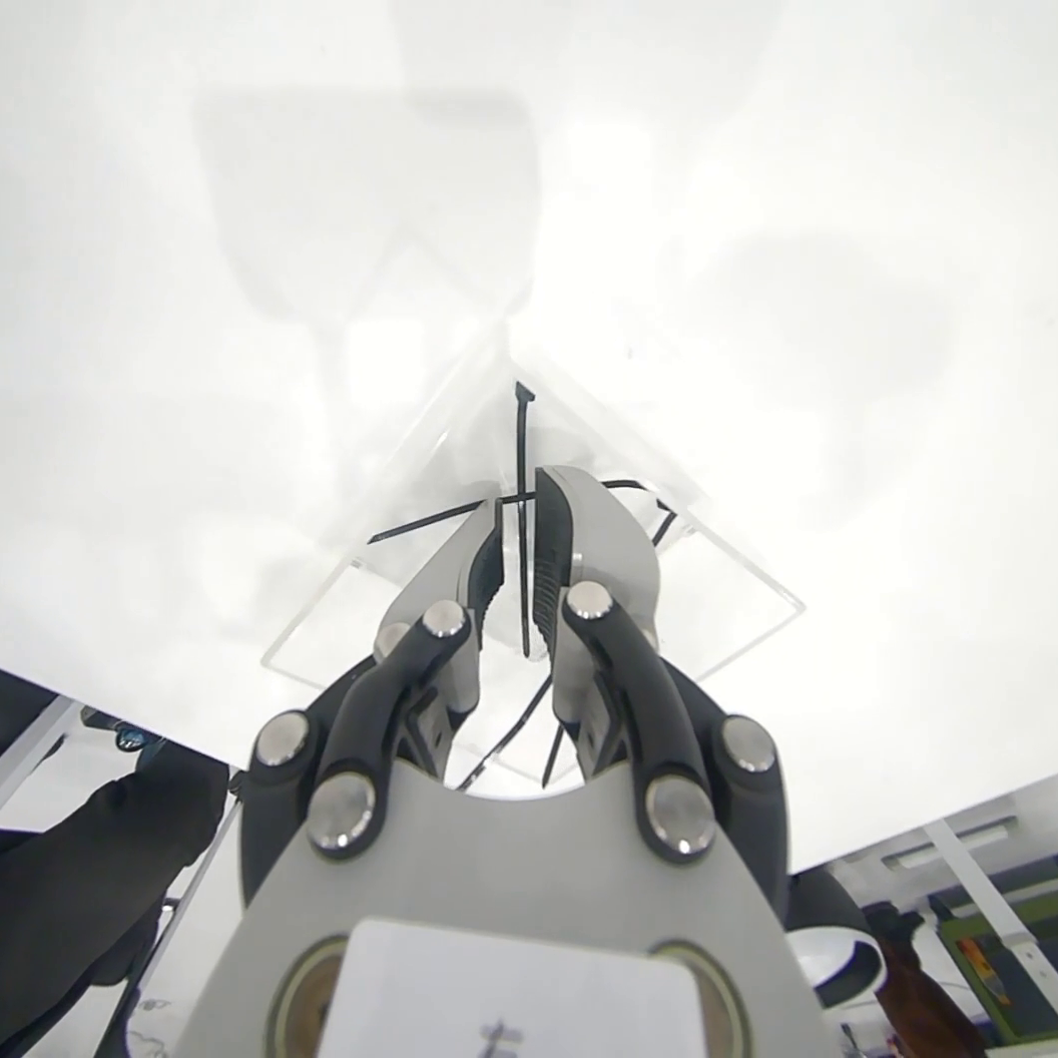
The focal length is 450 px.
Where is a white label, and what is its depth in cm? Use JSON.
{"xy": [414, 990], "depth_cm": 4.3}
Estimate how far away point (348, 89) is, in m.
0.090
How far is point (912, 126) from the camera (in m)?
0.095
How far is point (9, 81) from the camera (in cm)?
8.7
